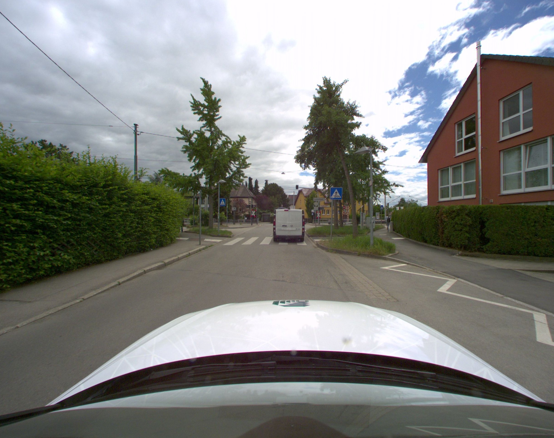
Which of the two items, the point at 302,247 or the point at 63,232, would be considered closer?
the point at 63,232

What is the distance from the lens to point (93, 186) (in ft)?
22.8

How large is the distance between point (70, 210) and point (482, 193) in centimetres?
1729

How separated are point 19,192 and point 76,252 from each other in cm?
200

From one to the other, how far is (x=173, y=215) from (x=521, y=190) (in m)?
17.0

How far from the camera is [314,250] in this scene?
9.66 meters

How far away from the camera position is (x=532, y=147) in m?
9.60

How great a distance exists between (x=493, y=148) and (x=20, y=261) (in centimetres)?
1850

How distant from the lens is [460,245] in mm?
8253

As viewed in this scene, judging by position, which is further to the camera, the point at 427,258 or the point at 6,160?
the point at 427,258

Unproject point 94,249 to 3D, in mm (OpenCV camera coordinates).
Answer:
(-5540, 900, 7060)

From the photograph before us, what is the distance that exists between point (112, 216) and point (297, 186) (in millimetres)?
30658

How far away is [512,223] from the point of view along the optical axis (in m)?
7.60

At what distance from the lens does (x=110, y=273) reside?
6006 millimetres

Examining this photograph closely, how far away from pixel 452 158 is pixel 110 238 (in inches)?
727

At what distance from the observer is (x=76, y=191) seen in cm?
631

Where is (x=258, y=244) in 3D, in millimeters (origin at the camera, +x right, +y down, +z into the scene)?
(-963, 1328, 11755)

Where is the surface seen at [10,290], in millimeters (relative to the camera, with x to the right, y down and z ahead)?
(-5472, 1446, 4883)

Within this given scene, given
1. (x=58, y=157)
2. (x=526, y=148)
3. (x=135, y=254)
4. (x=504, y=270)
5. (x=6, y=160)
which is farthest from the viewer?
(x=526, y=148)

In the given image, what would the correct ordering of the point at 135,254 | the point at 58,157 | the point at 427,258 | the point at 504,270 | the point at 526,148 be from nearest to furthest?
the point at 504,270, the point at 58,157, the point at 427,258, the point at 135,254, the point at 526,148

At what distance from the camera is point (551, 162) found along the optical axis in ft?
28.7

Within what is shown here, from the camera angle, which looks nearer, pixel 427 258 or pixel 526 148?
pixel 427 258

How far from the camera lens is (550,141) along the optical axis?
8.72 m
